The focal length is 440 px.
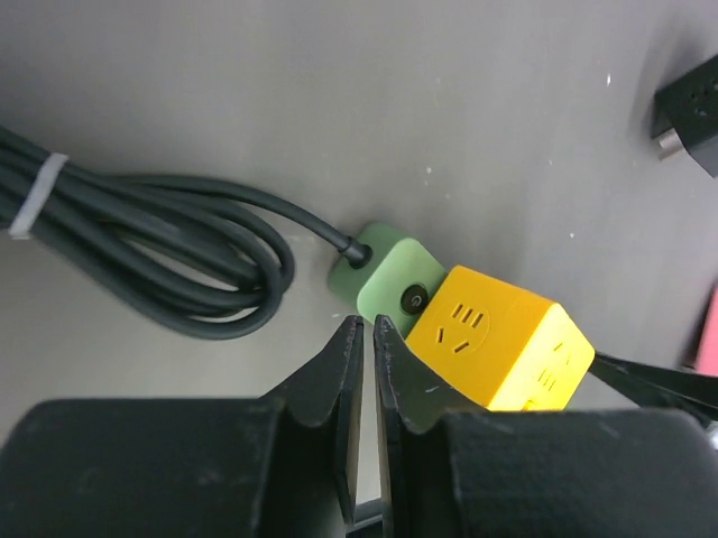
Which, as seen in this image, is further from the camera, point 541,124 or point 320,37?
point 541,124

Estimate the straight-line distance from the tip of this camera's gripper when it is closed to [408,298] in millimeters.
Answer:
73

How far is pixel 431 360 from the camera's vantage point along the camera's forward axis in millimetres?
206

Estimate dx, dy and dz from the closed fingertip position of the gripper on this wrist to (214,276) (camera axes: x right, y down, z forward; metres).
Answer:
(-0.058, -0.017, 0.018)

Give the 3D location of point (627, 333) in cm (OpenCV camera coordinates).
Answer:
(25.4, 6.2, 42.0)

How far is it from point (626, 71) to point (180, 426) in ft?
1.182

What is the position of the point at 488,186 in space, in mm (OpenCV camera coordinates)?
(75, -50, 265)

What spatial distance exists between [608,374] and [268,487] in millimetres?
291

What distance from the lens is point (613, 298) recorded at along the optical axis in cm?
38.6

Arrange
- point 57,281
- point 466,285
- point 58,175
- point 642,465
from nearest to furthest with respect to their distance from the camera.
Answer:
point 642,465
point 58,175
point 57,281
point 466,285

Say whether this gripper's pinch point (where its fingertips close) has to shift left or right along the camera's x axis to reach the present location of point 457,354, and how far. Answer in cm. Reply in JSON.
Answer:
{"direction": "right", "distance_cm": 4.1}

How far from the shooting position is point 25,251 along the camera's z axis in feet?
0.515

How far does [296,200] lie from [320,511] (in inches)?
6.14

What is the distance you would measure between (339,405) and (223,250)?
10.0 centimetres

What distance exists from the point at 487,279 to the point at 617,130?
195mm

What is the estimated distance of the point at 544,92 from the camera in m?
0.264

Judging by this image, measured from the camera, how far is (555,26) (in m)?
0.252

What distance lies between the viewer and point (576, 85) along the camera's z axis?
277 millimetres

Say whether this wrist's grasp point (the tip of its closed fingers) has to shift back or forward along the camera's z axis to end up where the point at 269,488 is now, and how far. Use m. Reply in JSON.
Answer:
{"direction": "back", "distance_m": 0.109}

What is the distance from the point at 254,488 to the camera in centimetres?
3.5

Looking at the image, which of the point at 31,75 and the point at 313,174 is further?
the point at 313,174

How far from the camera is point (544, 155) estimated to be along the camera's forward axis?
11.09 inches

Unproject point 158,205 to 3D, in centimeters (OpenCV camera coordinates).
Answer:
(-7.2, -2.2, 15.2)

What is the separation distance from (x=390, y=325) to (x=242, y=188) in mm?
92

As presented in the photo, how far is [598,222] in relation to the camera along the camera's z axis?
1.103 feet

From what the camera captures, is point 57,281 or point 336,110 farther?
point 336,110

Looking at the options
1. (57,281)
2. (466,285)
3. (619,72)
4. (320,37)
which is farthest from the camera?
(619,72)
